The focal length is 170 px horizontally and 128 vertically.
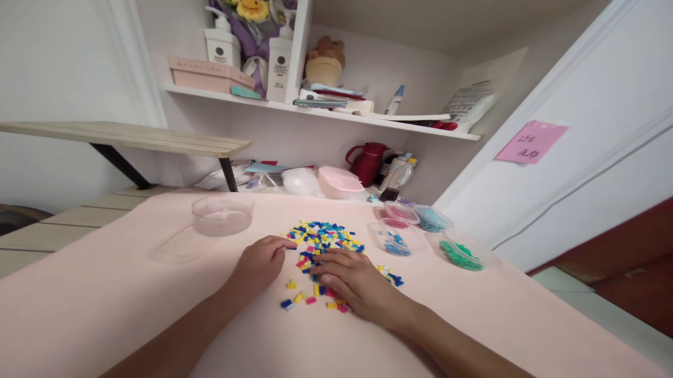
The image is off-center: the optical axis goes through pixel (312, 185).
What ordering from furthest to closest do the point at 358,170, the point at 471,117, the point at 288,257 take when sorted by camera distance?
the point at 358,170 → the point at 471,117 → the point at 288,257

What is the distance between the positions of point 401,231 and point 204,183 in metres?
0.640

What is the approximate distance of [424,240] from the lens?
43.4 centimetres

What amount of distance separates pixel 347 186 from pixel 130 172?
0.615m

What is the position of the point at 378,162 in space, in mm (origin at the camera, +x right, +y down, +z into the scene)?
(306, -145, 774)

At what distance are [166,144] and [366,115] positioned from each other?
1.476ft

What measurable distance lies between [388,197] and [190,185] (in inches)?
27.64

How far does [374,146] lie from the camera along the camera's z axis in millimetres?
732

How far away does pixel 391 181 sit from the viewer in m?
0.724

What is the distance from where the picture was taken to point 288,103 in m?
0.412

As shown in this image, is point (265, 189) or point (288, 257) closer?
point (288, 257)

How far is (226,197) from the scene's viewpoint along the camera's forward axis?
1.365ft

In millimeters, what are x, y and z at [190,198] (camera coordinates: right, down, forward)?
(-278, 39, 378)

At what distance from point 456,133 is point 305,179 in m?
0.497

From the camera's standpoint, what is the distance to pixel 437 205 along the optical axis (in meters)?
0.577

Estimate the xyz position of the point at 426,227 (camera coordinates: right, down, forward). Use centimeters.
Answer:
(33.1, 15.9, 48.4)

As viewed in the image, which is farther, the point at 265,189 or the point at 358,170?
the point at 358,170

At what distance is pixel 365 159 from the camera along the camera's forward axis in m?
0.768

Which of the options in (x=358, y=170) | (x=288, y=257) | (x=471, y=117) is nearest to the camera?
(x=288, y=257)

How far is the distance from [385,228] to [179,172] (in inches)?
25.00

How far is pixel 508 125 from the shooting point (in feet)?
1.421

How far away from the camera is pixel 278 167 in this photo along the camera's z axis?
0.826 meters
